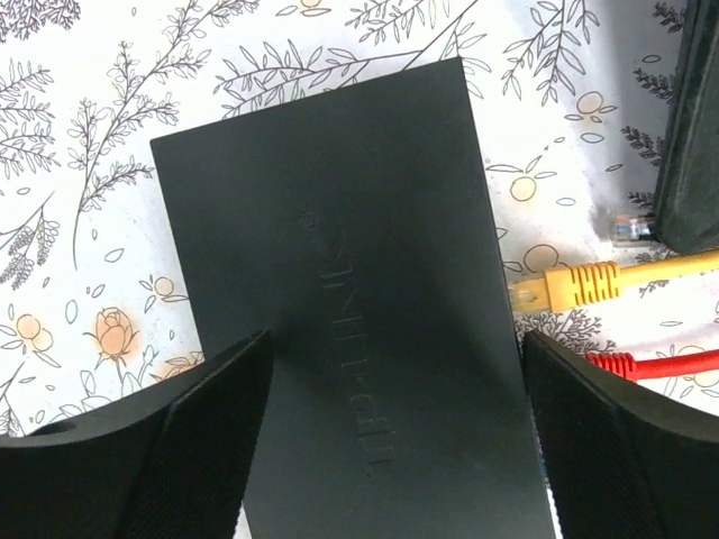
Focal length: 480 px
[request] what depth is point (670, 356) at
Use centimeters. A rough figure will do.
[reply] 15 cm.
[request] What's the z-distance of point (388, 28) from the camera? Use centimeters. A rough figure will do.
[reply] 16 cm.
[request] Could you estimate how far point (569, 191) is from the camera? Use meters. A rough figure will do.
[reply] 0.15 m.
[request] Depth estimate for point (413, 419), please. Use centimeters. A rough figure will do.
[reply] 15 cm.
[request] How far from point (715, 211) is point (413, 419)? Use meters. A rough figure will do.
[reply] 0.10 m.
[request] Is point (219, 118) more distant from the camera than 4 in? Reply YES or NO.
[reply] YES.
